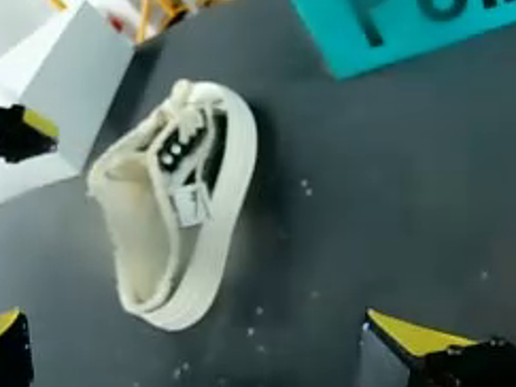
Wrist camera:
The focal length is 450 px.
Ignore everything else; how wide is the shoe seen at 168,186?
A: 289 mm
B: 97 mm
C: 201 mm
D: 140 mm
D
